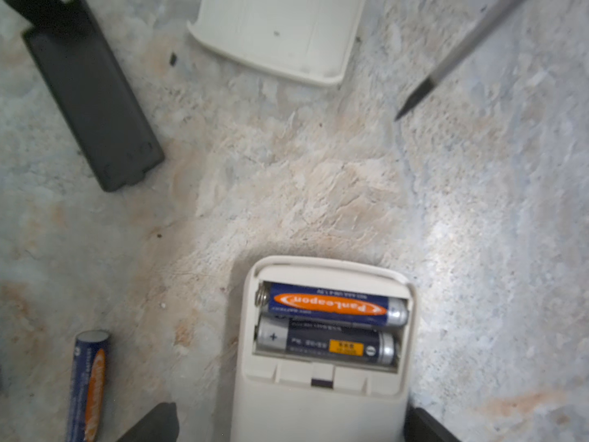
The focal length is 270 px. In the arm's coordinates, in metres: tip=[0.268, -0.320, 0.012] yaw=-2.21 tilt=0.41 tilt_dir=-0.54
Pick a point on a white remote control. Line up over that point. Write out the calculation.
White remote control: pixel (317, 427)
Spot straight below the gripper: (290, 417)
Error right in the picture ≈ 0.008 m
Error up in the picture ≈ 0.002 m
Picture right, in the arm's axes = (cos(yaw), sin(yaw)) = (cos(-2.21), sin(-2.21)) = (-0.597, -0.803)
Picture up, in the arm's axes = (-sin(yaw), cos(yaw)) = (0.803, -0.597)
Move = error right × picture right + error up × picture up = 0.008 × (-0.597, -0.803) + 0.002 × (0.803, -0.597) = (-0.003, -0.008) m
New position = tip + move = (0.268, -0.320) + (-0.003, -0.008) = (0.265, -0.328) m
Distance to move = √((-0.003)² + (-0.008)²) = 0.009 m
Lined up already (within 0.02 m)? 0.009 < 0.02, so yes
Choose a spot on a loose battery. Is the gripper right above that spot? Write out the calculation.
Loose battery: pixel (87, 394)
Spot straight below the gripper: (290, 417)
Error right in the picture ≈ -0.070 m
Error up in the picture ≈ 0.007 m
Picture right, in the arm's axes = (cos(yaw), sin(yaw)) = (cos(-2.21), sin(-2.21)) = (-0.597, -0.803)
Picture up, in the arm's axes = (-sin(yaw), cos(yaw)) = (0.803, -0.597)
Move = error right × picture right + error up × picture up = -0.070 × (-0.597, -0.803) + 0.007 × (0.803, -0.597) = (0.047, 0.052) m
New position = tip + move = (0.268, -0.320) + (0.047, 0.052) = (0.315, -0.268) m
Distance to move = √(0.047² + 0.052²) = 0.070 m
Lined up (within 0.02 m)? 0.070 ≥ 0.02, so no
